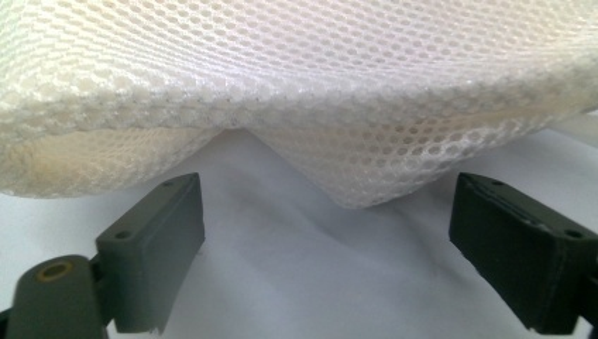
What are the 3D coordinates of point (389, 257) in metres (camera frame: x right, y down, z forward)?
(0.036, 0.035, 0.121)

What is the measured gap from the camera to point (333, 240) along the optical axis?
0.12 meters

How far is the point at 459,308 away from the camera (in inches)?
4.39

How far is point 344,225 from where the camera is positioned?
12.8cm

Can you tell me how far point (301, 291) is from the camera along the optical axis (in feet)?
0.38

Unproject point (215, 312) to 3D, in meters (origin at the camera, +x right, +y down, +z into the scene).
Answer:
(-0.031, 0.054, 0.114)

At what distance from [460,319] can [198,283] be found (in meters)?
0.10

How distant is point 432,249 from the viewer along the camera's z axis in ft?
0.40

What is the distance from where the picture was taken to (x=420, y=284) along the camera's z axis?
116 mm

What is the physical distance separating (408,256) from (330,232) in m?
0.03

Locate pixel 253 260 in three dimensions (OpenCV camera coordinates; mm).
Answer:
(-18, 36, 122)

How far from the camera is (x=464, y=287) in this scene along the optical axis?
0.12 m

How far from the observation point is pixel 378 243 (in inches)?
4.87

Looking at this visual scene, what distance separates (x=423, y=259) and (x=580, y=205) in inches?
2.74

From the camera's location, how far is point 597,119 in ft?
0.44
